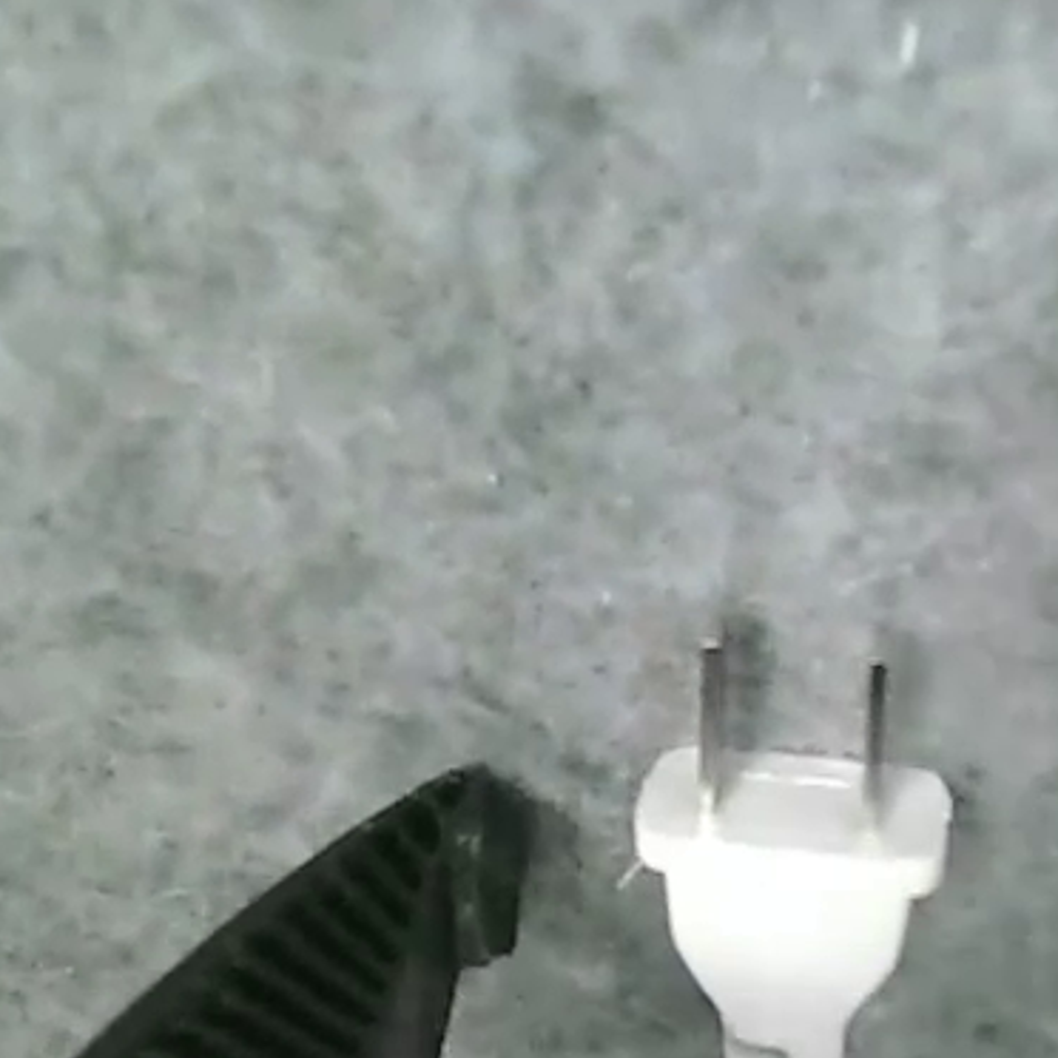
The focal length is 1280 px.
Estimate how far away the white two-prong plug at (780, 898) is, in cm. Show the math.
Real size: about 2.6 cm
Edges: (636, 839), (899, 947)
Size in pixels = sqrt((899 - 636)^2 + (947 - 839)^2) = 284 px
Depth = focal length * real size / size in pixels = 1280 * 2.6 / 284 = 11.7 cm
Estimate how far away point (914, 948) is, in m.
0.13
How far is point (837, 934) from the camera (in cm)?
11.8
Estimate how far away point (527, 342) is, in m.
0.11
